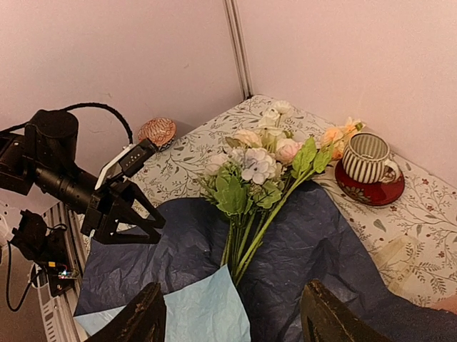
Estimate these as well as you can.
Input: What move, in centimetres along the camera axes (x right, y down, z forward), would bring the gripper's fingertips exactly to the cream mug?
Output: (25.7, -6.2, 31.3)
